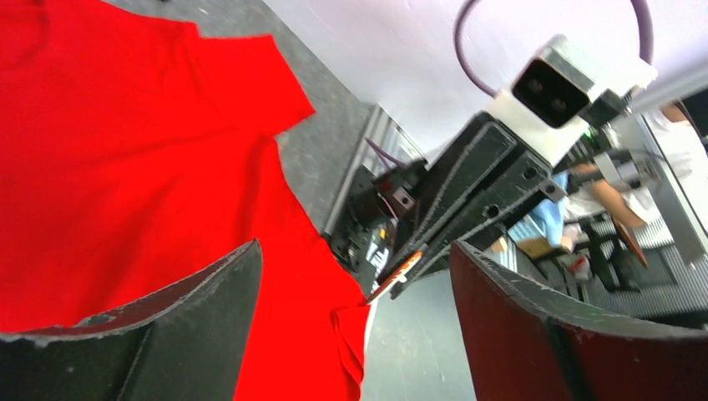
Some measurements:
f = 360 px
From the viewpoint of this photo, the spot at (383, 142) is 76.2 centimetres away.
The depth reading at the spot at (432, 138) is 83.7 centimetres.
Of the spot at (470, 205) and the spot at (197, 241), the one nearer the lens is the spot at (470, 205).
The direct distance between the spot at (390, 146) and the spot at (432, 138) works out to 12.5 centimetres.
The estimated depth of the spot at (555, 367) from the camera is 6.8 centimetres.
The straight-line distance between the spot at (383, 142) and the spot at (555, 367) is 71.2 centimetres.
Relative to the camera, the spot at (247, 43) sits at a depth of 58.2 centimetres.
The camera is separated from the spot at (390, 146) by 77.4 centimetres.
